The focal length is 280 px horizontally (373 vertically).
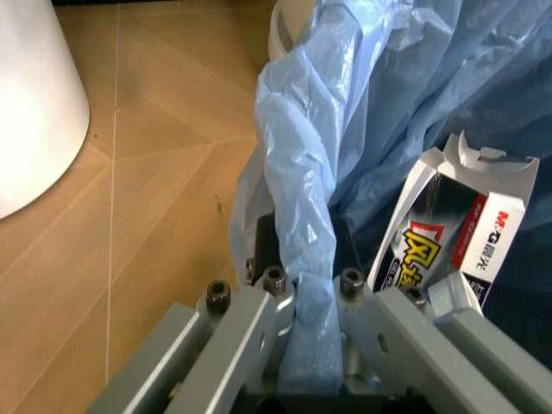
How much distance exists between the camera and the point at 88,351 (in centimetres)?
40.0

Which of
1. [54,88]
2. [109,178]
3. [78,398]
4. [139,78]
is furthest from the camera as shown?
[139,78]

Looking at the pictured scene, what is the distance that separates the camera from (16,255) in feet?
1.458

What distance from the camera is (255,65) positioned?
71.4cm

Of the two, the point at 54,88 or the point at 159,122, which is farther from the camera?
the point at 159,122

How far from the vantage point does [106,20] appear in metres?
0.725

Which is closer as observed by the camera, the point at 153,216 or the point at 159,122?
the point at 153,216

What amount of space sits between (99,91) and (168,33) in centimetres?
22.1

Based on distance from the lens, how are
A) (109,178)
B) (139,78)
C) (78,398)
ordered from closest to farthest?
(78,398)
(109,178)
(139,78)

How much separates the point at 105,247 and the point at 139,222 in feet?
0.200

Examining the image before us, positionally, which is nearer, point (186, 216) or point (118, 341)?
point (118, 341)

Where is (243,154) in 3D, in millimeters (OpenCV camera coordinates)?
(-62, -81, 585)

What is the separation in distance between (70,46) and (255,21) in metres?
0.471

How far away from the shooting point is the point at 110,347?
407mm

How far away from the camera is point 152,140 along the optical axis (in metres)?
0.575

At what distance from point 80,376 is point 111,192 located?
0.236 m

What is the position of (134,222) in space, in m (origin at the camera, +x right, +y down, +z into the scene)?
(-0.248, 0.021, 0.493)

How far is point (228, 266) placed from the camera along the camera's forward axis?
480 mm

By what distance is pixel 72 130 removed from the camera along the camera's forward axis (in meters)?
0.511

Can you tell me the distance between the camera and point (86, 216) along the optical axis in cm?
48.7

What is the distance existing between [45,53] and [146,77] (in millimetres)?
235

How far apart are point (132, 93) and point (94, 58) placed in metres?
0.136

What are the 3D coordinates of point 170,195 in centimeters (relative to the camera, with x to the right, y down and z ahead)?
(-19.4, -1.6, 52.4)
